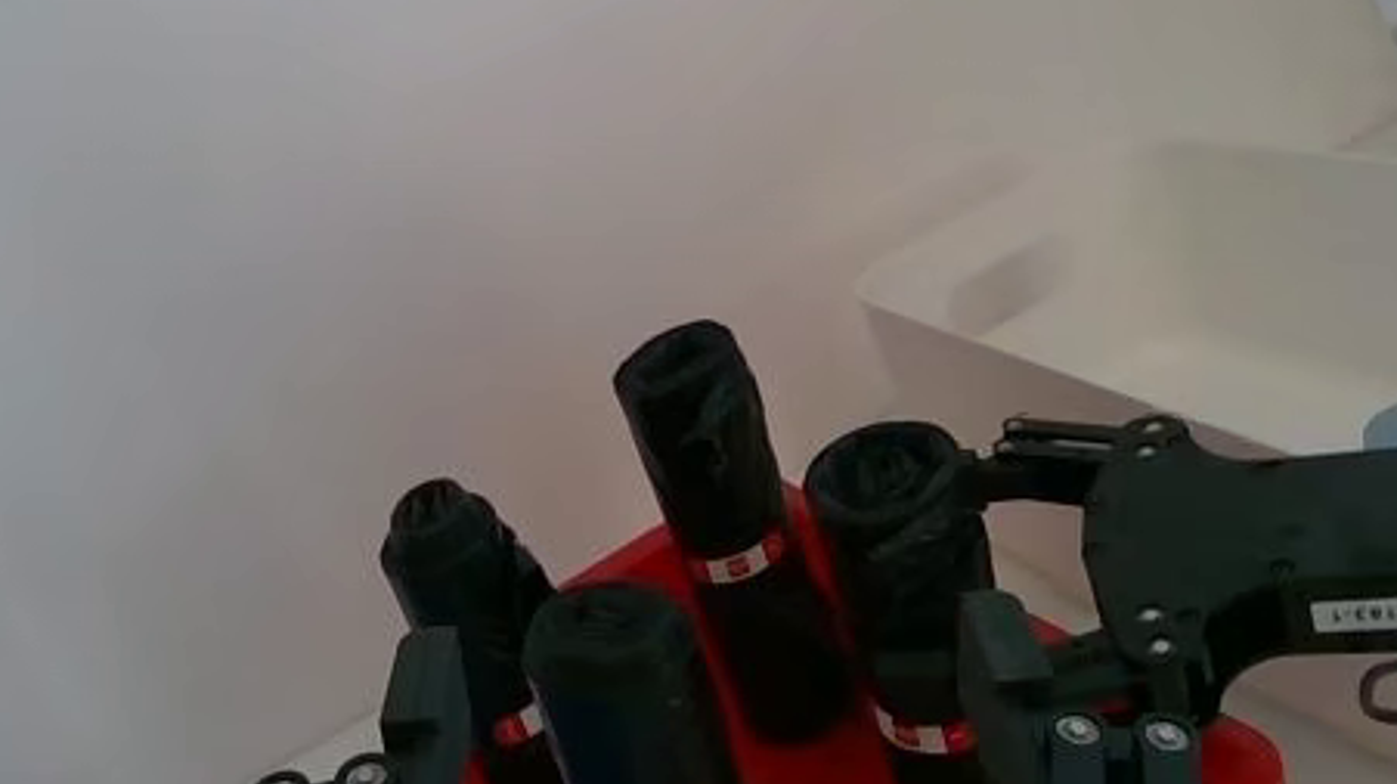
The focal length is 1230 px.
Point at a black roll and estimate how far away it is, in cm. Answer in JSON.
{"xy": [689, 392], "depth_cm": 39.3}
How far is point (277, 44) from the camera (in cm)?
47.6
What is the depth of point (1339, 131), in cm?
79.3
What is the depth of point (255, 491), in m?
0.503
